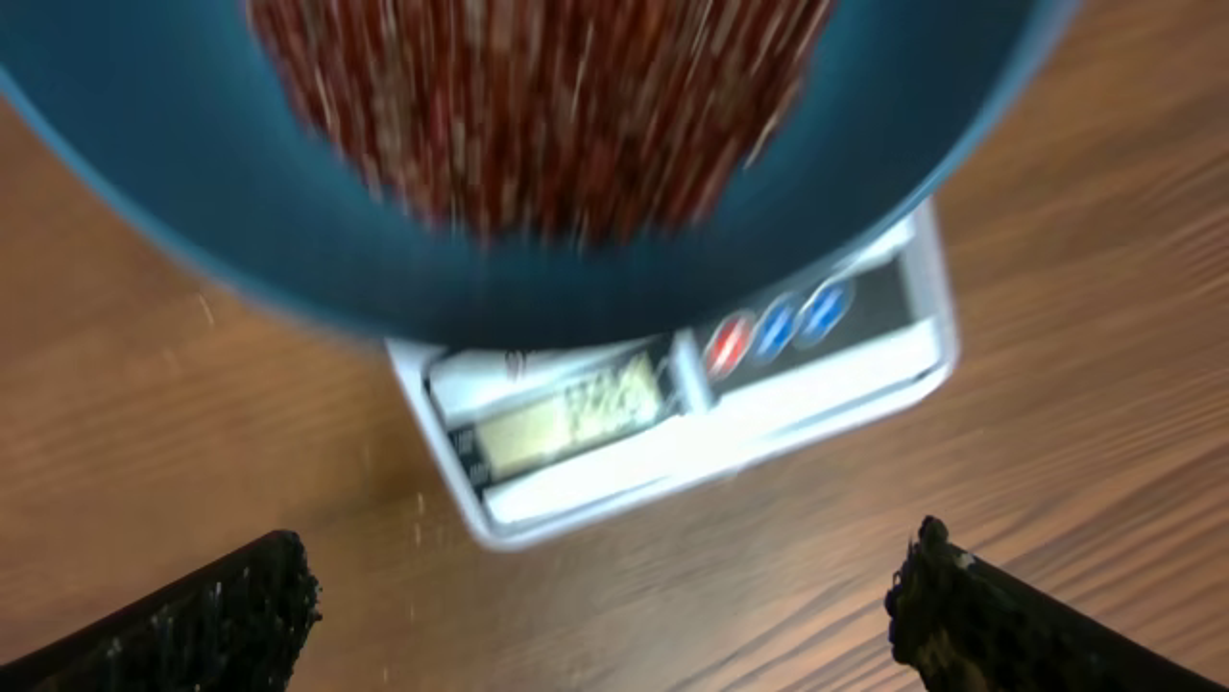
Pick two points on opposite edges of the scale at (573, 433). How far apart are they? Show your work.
Real size: about 15.4 cm
Edges: (433, 451), (951, 315)
Apparent size = sqrt((951 - 433)^2 + (451 - 315)^2) = 536 px
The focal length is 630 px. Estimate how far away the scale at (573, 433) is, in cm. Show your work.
Distance from the camera = focal length * real size / apparent size = 630 * 15.4 / 536 = 18.1 cm
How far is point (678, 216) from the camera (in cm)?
13.6
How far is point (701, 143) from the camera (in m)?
0.13
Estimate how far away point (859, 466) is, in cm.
20.3
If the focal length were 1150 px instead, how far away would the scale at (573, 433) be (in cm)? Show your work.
Distance from the camera = focal length * real size / apparent size = 1150 * 15.4 / 536 = 33.0 cm
